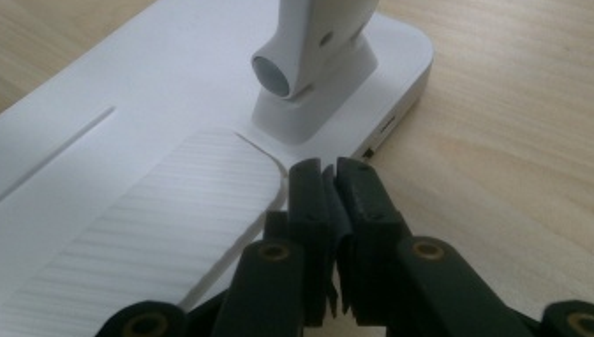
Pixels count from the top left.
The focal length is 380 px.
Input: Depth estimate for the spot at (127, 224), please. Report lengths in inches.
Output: 4.3 inches.
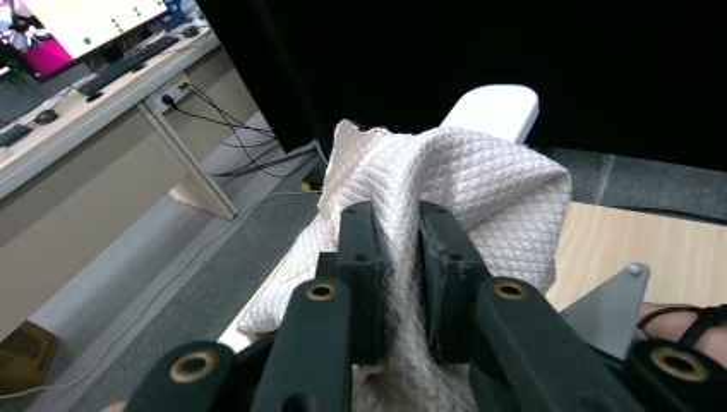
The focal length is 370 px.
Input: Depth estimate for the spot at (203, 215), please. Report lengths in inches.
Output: 77.3 inches.
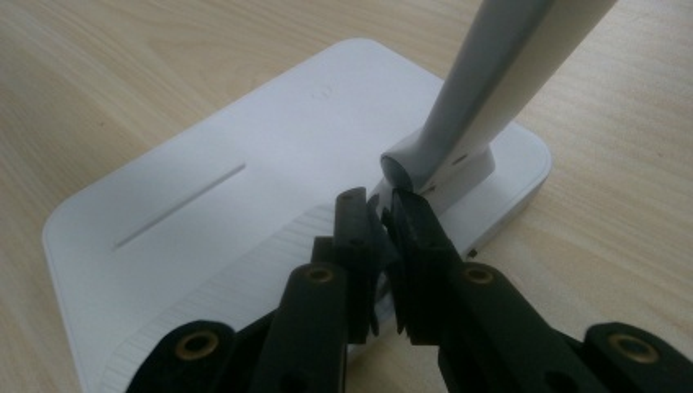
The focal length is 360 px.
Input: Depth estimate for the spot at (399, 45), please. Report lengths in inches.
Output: 8.0 inches.
